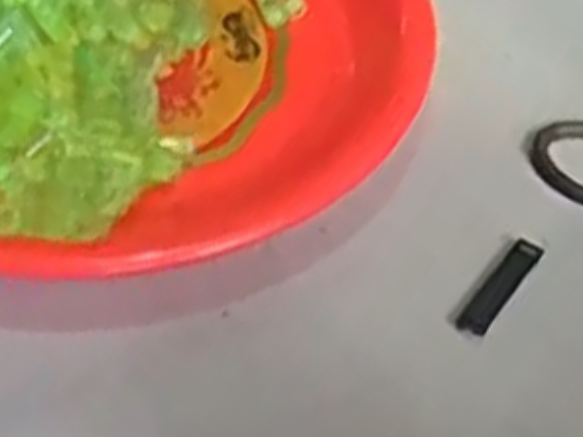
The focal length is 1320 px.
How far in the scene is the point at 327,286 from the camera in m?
0.45

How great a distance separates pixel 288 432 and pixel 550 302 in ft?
0.36

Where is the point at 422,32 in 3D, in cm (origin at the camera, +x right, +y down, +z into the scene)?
(5.1, -7.2, 51.0)

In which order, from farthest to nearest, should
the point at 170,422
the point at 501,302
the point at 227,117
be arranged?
1. the point at 227,117
2. the point at 501,302
3. the point at 170,422

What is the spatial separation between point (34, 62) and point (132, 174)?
0.07 meters

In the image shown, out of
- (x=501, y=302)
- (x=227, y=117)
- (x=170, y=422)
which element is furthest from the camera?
(x=227, y=117)

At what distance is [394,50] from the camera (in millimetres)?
506

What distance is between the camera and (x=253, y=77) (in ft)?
1.70

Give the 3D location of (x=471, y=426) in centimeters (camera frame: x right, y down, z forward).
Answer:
(5.7, 6.6, 42.3)

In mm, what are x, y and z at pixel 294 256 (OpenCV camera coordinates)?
(1, 13, 465)

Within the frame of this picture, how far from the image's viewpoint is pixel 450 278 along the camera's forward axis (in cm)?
45.8

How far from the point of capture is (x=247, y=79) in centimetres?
51.6

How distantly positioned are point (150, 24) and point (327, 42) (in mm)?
70

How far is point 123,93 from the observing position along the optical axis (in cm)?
48.2

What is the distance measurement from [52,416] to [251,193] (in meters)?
0.11

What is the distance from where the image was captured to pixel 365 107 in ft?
1.61

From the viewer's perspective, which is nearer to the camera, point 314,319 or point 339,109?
point 314,319

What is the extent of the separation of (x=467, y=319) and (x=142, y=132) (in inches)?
5.18

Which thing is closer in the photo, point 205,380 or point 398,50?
point 205,380

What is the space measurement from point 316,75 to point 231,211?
0.07 meters

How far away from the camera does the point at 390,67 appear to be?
50.1 cm

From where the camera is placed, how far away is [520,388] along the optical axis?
0.43m

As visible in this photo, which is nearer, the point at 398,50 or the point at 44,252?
the point at 44,252
